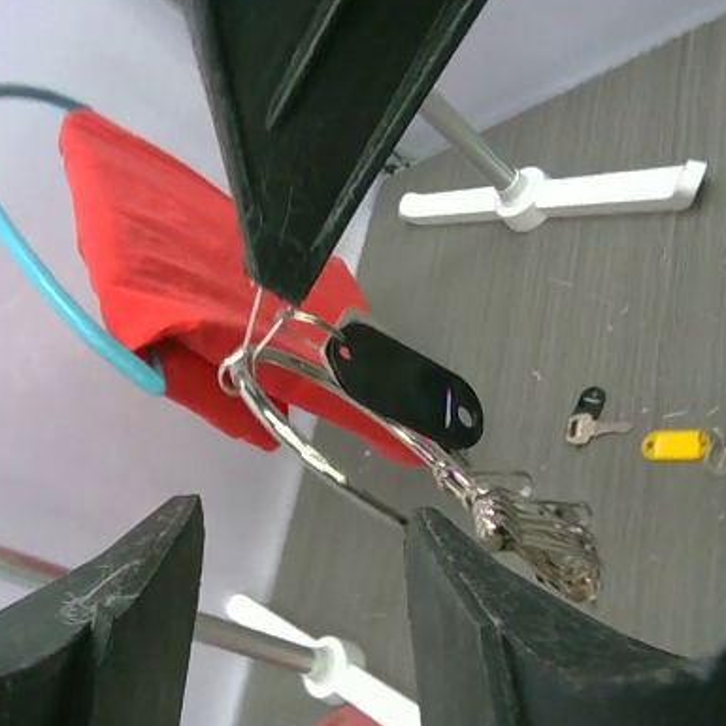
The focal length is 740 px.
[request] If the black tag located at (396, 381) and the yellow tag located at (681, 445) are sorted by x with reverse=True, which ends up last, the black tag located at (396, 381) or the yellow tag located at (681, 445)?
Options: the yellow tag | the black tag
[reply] the black tag
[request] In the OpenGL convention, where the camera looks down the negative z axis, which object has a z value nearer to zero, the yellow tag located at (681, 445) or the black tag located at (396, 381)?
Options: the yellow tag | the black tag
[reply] the black tag
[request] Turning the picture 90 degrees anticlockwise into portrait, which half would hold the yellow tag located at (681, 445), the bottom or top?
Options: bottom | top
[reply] top
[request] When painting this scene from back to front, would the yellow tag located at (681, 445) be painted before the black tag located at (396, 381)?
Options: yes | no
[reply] yes
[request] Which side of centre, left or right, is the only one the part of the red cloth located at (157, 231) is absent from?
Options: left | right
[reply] right
